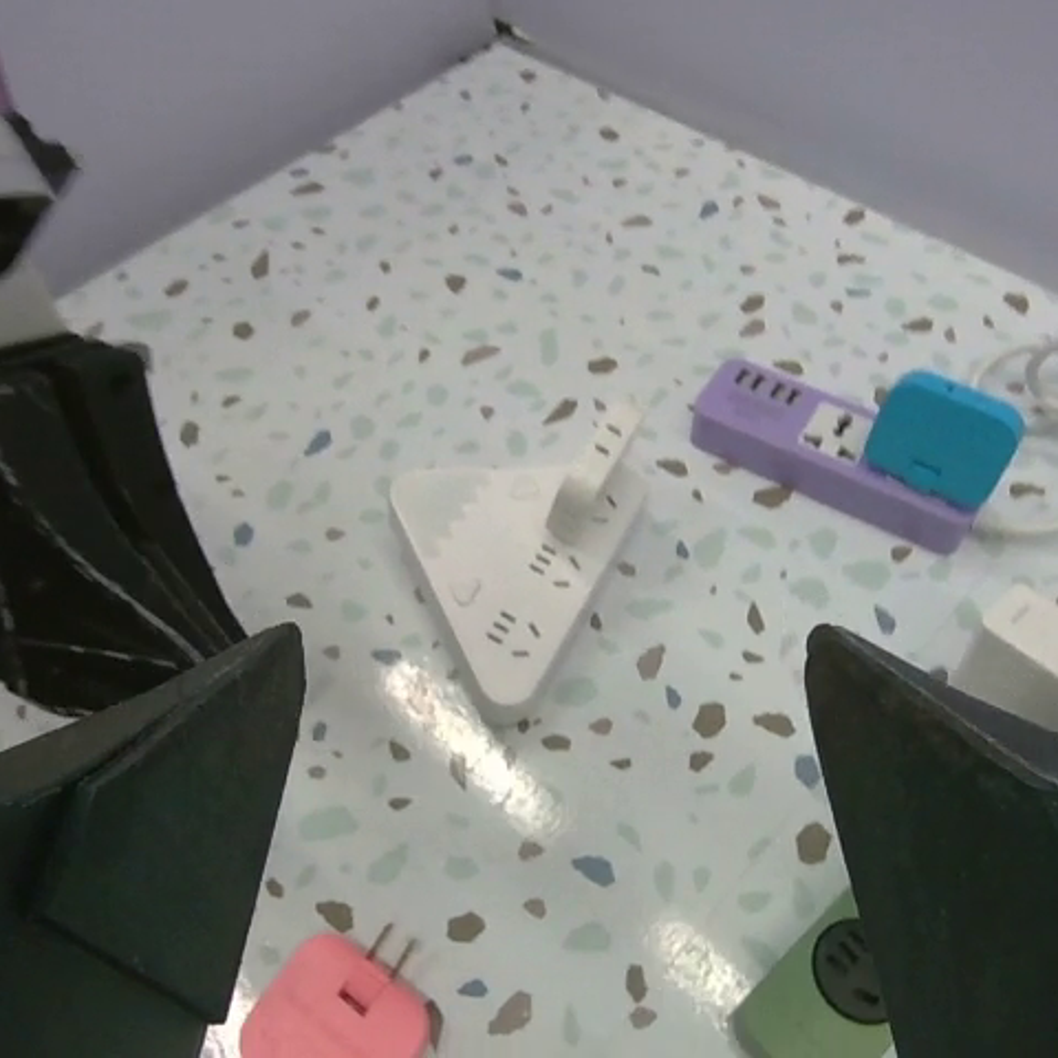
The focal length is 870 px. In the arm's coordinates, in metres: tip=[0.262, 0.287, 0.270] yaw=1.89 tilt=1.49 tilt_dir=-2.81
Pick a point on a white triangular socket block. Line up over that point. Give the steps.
White triangular socket block: pixel (514, 549)
Where the gripper would land: (604, 945)
Error right in the picture: about -0.039 m
Error up in the picture: about 0.173 m
Picture right, in the arm's axes = (cos(yaw), sin(yaw)) = (cos(1.89), sin(1.89)) = (-0.314, 0.949)
Picture up, in the arm's axes = (-sin(yaw), cos(yaw)) = (-0.949, -0.314)
Move = error right * picture right + error up * picture up = -0.039 * (-0.314, 0.949) + 0.173 * (-0.949, -0.314) = (-0.152, -0.091) m
New position = tip + move = (0.262, 0.287) + (-0.152, -0.091) = (0.110, 0.196) m
Length of the move = sqrt((-0.152)^2 + (-0.091)^2) = 0.177 m
Lined up before moving (within 0.02 m)? 0.177 >= 0.02, so no
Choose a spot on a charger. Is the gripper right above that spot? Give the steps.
Charger: pixel (1039, 662)
Where the gripper would land: (604, 945)
Error right in the picture: about 0.172 m
Error up in the picture: about 0.082 m
Picture right, in the arm's axes = (cos(yaw), sin(yaw)) = (cos(1.89), sin(1.89)) = (-0.314, 0.949)
Picture up, in the arm's axes = (-sin(yaw), cos(yaw)) = (-0.949, -0.314)
Move = error right * picture right + error up * picture up = 0.172 * (-0.314, 0.949) + 0.082 * (-0.949, -0.314) = (-0.132, 0.137) m
New position = tip + move = (0.262, 0.287) + (-0.132, 0.137) = (0.130, 0.424) m
Length of the move = sqrt((-0.132)^2 + 0.137^2) = 0.190 m
Lined up (within 0.02 m)? 0.190 >= 0.02, so no
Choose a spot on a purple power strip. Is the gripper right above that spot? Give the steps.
Purple power strip: pixel (779, 428)
Where the gripper would land: (604, 945)
Error right in the picture: about 0.102 m
Error up in the picture: about 0.251 m
Picture right, in the arm's axes = (cos(yaw), sin(yaw)) = (cos(1.89), sin(1.89)) = (-0.314, 0.949)
Picture up, in the arm's axes = (-sin(yaw), cos(yaw)) = (-0.949, -0.314)
Move = error right * picture right + error up * picture up = 0.102 * (-0.314, 0.949) + 0.251 * (-0.949, -0.314) = (-0.270, 0.018) m
New position = tip + move = (0.262, 0.287) + (-0.270, 0.018) = (-0.008, 0.305) m
Length of the move = sqrt((-0.270)^2 + 0.018^2) = 0.271 m
Lined up (within 0.02 m)? 0.271 >= 0.02, so no
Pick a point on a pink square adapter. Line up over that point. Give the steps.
Pink square adapter: pixel (333, 1003)
Where the gripper would land: (604, 945)
Error right in the picture: about -0.107 m
Error up in the picture: about -0.025 m
Picture right, in the arm's axes = (cos(yaw), sin(yaw)) = (cos(1.89), sin(1.89)) = (-0.314, 0.949)
Picture up, in the arm's axes = (-sin(yaw), cos(yaw)) = (-0.949, -0.314)
Move = error right * picture right + error up * picture up = -0.107 * (-0.314, 0.949) + (-0.025) * (-0.949, -0.314) = (0.057, -0.094) m
New position = tip + move = (0.262, 0.287) + (0.057, -0.094) = (0.319, 0.193) m
Length of the move = sqrt(0.057^2 + (-0.094)^2) = 0.110 m
Lined up before moving (within 0.02 m)? 0.110 >= 0.02, so no
